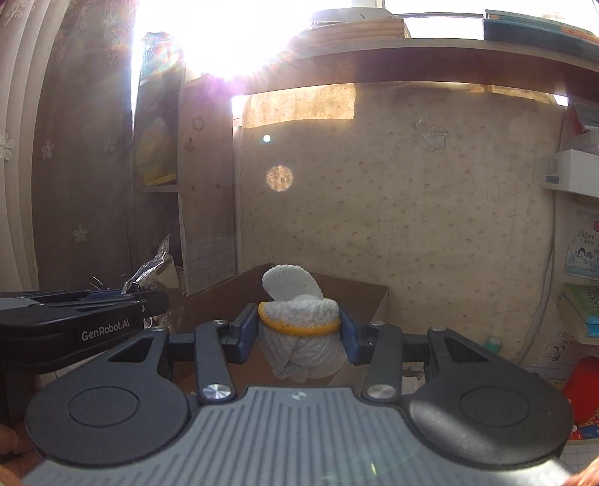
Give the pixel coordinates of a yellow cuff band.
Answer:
[301, 329]

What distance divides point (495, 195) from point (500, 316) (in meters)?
0.187

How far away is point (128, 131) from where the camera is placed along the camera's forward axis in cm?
51.4

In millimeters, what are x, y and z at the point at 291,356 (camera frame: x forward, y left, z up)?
(123, 4, -53)

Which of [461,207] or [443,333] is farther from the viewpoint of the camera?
[461,207]

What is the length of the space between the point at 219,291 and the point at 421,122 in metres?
0.392

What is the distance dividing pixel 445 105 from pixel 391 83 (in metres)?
0.089

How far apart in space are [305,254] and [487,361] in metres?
0.452

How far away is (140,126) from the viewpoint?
534mm

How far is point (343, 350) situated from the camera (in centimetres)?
12.7

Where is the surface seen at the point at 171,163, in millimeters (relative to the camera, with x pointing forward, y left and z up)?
(557, 284, 177)

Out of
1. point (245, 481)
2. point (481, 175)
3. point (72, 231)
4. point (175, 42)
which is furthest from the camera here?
point (72, 231)

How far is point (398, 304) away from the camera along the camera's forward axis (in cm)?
43.7

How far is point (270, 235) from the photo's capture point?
1.783ft

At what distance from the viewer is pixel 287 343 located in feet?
0.399

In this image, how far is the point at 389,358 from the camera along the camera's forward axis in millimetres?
72

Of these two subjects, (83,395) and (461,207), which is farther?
(461,207)

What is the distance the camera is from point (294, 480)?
32mm
